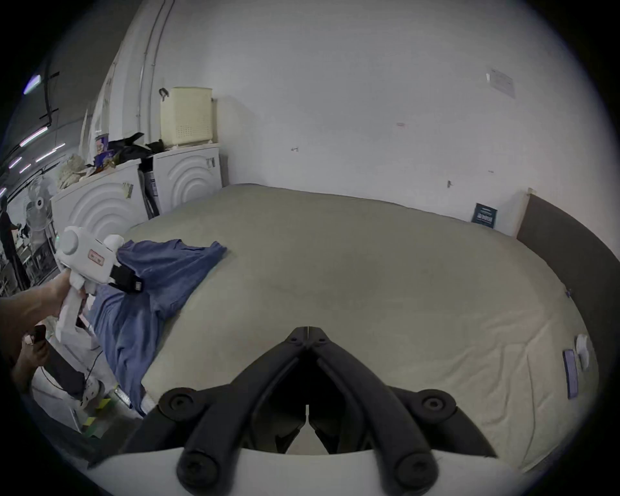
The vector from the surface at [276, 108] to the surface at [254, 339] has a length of 129.6 cm.
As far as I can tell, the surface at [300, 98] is 89.8 cm from the camera.
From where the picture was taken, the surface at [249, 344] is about 24.9 cm away.
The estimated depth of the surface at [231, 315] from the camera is 29.5 cm.
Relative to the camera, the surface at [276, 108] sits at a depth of 97.6 cm.
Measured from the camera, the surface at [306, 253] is 46.8 cm away.
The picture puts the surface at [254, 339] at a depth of 25.8 cm.
